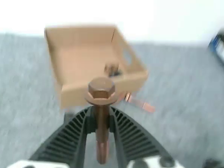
<question>How far is the bolt at pixel x=100, y=92 from me, looking through this camera?</question>
<answer>about 10.2 centimeters</answer>
<question>Is the surface at x=17, y=84 set back farther from the camera than the surface at x=98, y=57?</question>
<answer>no</answer>
<question>What's the camera's distance to the surface at x=122, y=144?</question>
<answer>about 9.2 centimeters</answer>
